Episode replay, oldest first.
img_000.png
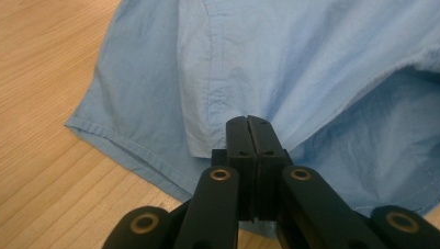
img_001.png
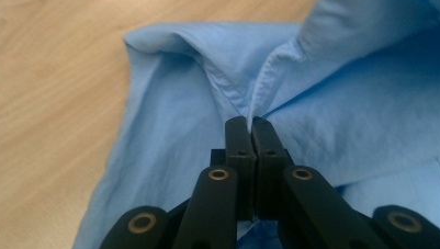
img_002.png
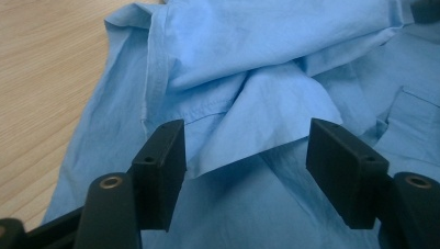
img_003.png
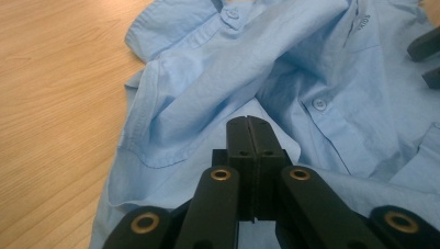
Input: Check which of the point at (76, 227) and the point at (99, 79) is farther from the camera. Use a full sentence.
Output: Between the point at (99, 79) and the point at (76, 227), the one that lies farther from the camera is the point at (99, 79).
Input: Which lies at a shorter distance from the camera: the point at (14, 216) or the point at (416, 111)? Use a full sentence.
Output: The point at (14, 216) and the point at (416, 111) differ in depth, and the closer of them is the point at (14, 216).
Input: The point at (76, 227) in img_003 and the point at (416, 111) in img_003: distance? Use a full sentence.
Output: A straight line from the point at (76, 227) in img_003 to the point at (416, 111) in img_003 would be 27.8 cm long.
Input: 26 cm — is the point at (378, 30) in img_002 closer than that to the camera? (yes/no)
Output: yes
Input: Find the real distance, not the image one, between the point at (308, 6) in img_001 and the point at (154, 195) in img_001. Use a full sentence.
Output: As the crow flies, the point at (308, 6) in img_001 to the point at (154, 195) in img_001 is 15.0 cm.
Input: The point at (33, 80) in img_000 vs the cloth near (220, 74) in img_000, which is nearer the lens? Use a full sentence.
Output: Of the point at (33, 80) in img_000 and the cloth near (220, 74) in img_000, the shallower in depth is the cloth near (220, 74) in img_000.
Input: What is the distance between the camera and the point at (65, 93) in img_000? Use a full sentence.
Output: The point at (65, 93) in img_000 has a depth from the camera of 16.1 cm.
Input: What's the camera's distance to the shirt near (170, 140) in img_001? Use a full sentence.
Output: The camera sees the shirt near (170, 140) in img_001 at a depth of 10.2 cm.
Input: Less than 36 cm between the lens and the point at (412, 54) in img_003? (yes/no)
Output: yes
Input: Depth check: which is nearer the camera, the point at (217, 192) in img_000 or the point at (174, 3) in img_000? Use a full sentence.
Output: Of the point at (217, 192) in img_000 and the point at (174, 3) in img_000, the lower depth value goes to the point at (217, 192) in img_000.
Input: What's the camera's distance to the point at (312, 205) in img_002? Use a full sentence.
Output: The point at (312, 205) in img_002 sits 11.9 cm from the camera.
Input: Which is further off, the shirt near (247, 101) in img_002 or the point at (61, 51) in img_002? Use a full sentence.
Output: In terms of distance to the camera, between the shirt near (247, 101) in img_002 and the point at (61, 51) in img_002 the larger belongs to the point at (61, 51) in img_002.
